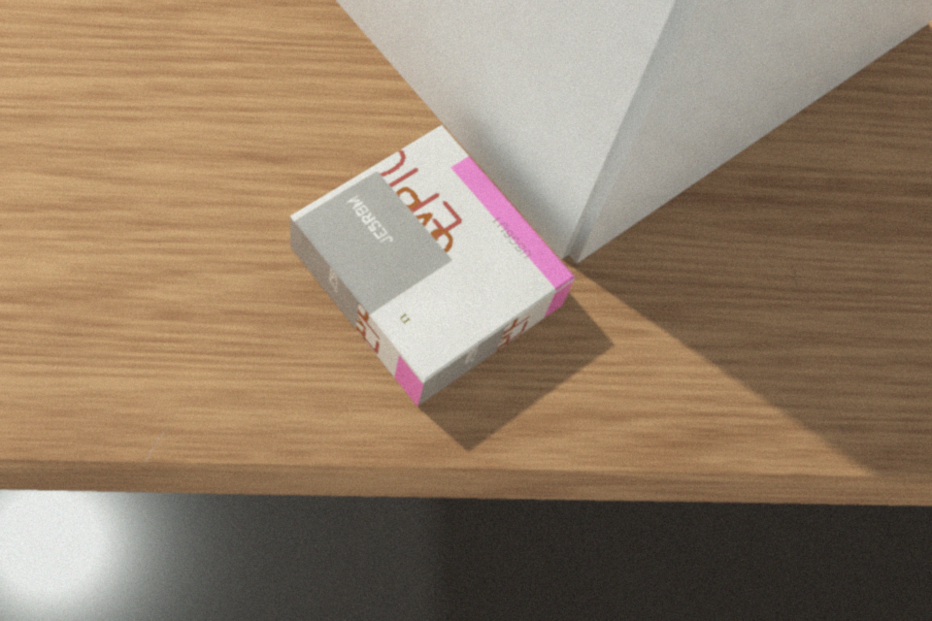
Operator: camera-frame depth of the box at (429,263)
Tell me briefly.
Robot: Roughly 0.404 m.
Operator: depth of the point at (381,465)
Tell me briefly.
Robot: Roughly 0.397 m.
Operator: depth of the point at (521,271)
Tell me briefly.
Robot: Roughly 0.407 m.
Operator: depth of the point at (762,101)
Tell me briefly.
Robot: Roughly 0.429 m.
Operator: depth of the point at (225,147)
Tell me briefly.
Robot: Roughly 0.439 m.
